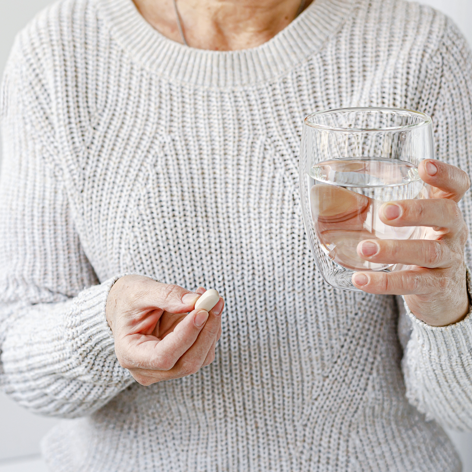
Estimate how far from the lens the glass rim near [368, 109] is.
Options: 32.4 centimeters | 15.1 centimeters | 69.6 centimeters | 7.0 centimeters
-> 69.6 centimeters
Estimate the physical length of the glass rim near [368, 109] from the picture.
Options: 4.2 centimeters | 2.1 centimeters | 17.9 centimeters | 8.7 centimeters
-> 8.7 centimeters
